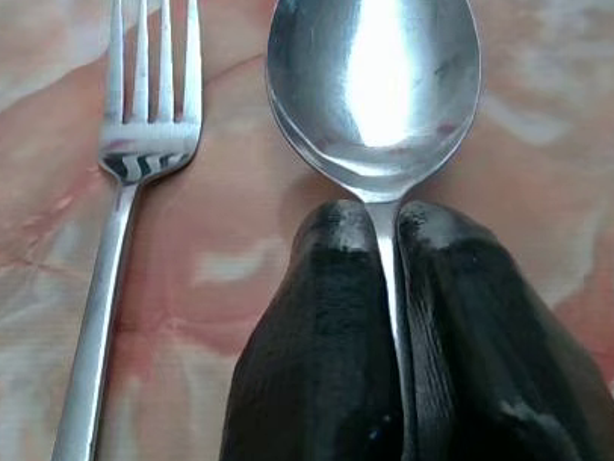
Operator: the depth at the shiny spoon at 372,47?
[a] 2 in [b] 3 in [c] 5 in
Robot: c
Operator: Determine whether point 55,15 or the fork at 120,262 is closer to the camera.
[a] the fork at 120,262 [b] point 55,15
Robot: a
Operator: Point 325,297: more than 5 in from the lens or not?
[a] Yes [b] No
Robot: b
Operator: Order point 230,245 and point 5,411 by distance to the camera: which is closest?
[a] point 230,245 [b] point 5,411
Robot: b
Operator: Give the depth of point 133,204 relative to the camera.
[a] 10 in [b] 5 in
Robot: b
